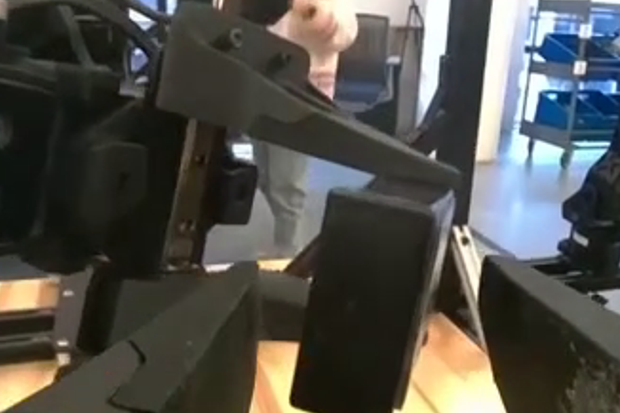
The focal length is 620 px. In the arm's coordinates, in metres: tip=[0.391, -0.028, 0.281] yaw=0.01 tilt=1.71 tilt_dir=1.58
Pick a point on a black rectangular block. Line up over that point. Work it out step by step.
Black rectangular block: pixel (366, 305)
Going straight down, the gripper lands at: (376, 307)
Offset right in the image ≈ -0.002 m
Offset up in the image ≈ 0.002 m
Image right, in the arm's axes = (cos(yaw), sin(yaw)) = (cos(0.01), sin(0.01)) = (1.000, 0.010)
Image up, in the arm's axes = (-sin(yaw), cos(yaw)) = (-0.010, 1.000)
Move = offset right × image right + offset up × image up = -0.002 × (1.000, 0.010) + 0.002 × (-0.010, 1.000) = (-0.002, 0.002) m
Target = tip + move = (0.391, -0.028) + (-0.002, 0.002) = (0.389, -0.026) m
Distance to move = √((-0.002)² + 0.002²) = 0.003 m
Lined up before moving (within 0.02 m)? 0.003 < 0.02, so yes
